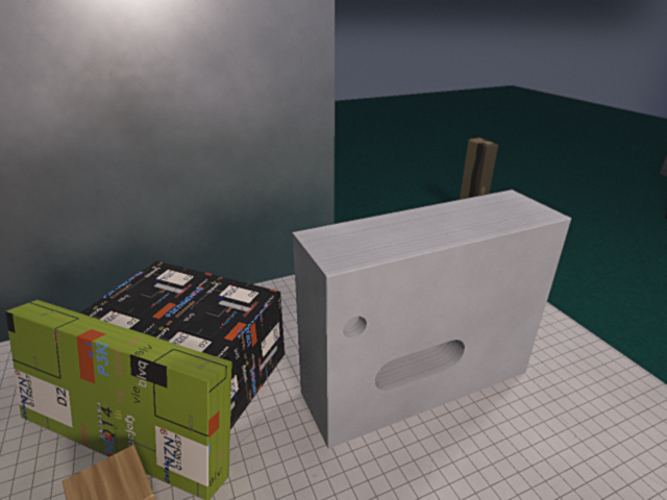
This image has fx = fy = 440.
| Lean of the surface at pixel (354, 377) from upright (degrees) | 0 |
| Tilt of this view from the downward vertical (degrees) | 60 |
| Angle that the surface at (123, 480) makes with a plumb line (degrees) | 90 |
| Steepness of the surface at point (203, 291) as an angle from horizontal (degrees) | 0 |
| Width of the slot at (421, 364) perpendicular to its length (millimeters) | 23 |
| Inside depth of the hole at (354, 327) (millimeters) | 8 |
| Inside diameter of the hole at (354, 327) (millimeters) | 13 |
